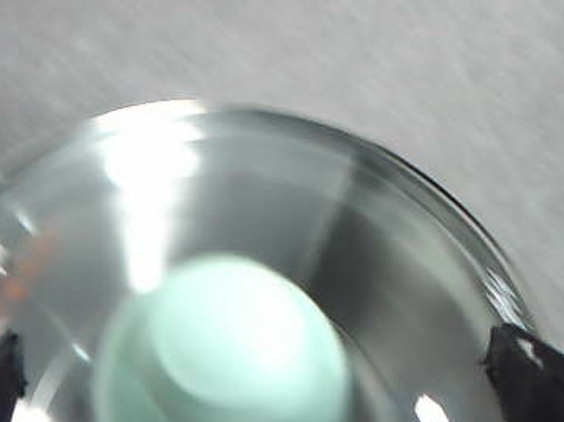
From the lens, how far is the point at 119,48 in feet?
1.272

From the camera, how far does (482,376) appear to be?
0.592 ft

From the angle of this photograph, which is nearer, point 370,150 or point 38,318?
point 38,318

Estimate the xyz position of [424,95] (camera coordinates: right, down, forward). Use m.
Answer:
(0.078, -0.063, 0.393)

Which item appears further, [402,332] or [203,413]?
[402,332]

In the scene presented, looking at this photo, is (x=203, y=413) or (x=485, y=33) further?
(x=485, y=33)

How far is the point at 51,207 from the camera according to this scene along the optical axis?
6.93 inches

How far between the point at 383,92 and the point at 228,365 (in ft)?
0.959

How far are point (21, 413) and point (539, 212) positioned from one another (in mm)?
275

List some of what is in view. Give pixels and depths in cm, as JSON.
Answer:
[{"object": "lid", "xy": [199, 334], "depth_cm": 12.2}]

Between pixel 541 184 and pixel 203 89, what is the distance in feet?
0.598

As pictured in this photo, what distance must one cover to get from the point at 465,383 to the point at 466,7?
0.303m

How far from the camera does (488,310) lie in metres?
0.181

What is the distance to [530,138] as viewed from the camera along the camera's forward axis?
1.266 ft

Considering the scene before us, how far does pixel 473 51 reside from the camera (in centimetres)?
41.2

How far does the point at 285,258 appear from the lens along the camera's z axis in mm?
205

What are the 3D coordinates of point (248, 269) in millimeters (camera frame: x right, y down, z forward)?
(-6, 11, 131)

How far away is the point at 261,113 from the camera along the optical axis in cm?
19.7
